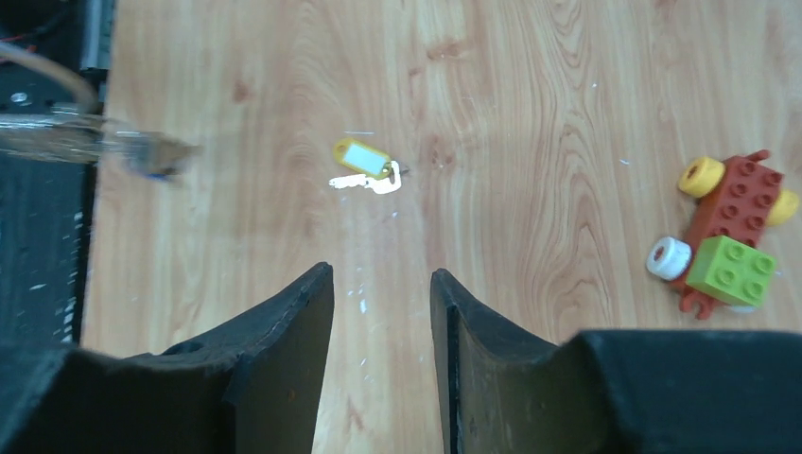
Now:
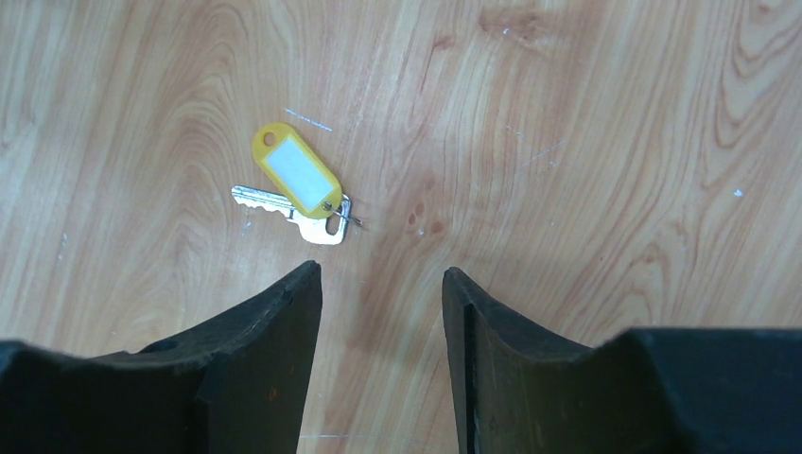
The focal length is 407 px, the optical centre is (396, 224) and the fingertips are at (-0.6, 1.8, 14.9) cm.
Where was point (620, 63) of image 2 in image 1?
[505, 49]
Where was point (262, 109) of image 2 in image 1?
[332, 136]
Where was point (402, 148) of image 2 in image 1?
[413, 127]
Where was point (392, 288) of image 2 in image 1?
[438, 201]
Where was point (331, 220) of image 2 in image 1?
[391, 176]
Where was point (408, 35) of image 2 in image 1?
[395, 75]
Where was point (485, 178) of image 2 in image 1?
[463, 125]
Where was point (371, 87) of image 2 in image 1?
[386, 104]
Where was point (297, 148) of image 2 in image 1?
[358, 147]
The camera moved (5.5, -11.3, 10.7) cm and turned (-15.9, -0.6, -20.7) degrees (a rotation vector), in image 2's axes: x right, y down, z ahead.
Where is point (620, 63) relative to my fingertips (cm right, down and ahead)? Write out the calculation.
Same point in image 1: (505, 49)
Lens distortion: small
With the camera's turn undone = (505, 49) rotated by (15.9, 0.6, 20.7) degrees = (614, -41)
Parallax in y = -41 - 63 = -104 px
Pixels from centre = -41 - 224 = -265 px
Depth = (focal length * move down - pixels from centre * move ahead) / parallax = (407 * (-11.3) - (-265) * 10.7) / (-104) = (-4599.1 - (-2835.5)) / (-104) = -1763.6 / (-104) = 17.0 cm
Right of the camera ~ 9.5 cm
Down from the camera ~ -6.8 cm
From the fingertips = (right, down, depth) - fingertips = (9.5, -6.8, 17.0) - (-0.6, 1.8, 14.9) = (10.1, -8.6, 2.1) cm
Between the fingers? no
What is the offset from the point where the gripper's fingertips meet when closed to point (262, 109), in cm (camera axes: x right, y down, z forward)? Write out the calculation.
Same point in image 1: (332, 136)
Lens distortion: small
With the camera's turn undone = (332, 136) rotated by (15.9, 0.6, 20.7) degrees = (390, -10)
Parallax in x = 390 - 262 = 128 px
Pixels from centre = 390 - 396 = -6 px
Depth = (focal length * move right - pixels from centre * move ahead) / parallax = (407 * 5.5 - (-6) * 10.7) / 128 = (2238.5 - (-64.2)) / 128 = 2302.7 / 128 = 18.0 cm
Right of the camera = (x - centre x) * depth / focal length = (262 - 396) * 18.0 / 407 = -5.9 cm
Down from the camera = (y - centre y) * depth / focal length = (109 - 224) * 18.0 / 407 = -5.1 cm
From the fingertips = (right, down, depth) - fingertips = (-5.9, -5.1, 18.0) - (-0.6, 1.8, 14.9) = (-5.3, -6.9, 3.1) cm
Between the fingers? no
